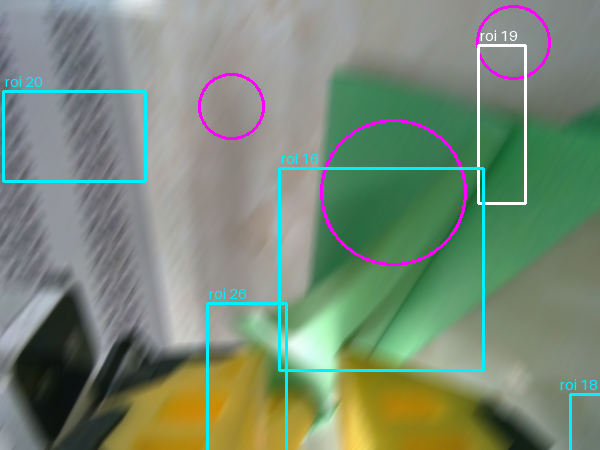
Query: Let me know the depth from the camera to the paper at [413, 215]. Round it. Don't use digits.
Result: Nine centimetres.
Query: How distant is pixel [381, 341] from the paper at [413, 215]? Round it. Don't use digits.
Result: Four centimetres.
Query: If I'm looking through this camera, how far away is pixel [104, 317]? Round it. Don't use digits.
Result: Sixty-eight centimetres.
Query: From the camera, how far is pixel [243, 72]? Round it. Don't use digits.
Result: Nineteen centimetres.
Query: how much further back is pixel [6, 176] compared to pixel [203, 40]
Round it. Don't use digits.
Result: Thirty-seven centimetres.
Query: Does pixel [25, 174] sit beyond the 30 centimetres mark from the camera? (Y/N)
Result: Y.
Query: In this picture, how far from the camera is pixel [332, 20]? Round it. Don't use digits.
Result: Twelve centimetres.
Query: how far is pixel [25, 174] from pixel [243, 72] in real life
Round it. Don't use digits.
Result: Sixty-two centimetres.
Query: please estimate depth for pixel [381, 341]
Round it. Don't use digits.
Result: Eleven centimetres.
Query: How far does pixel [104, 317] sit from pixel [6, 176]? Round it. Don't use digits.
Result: Twenty-nine centimetres.
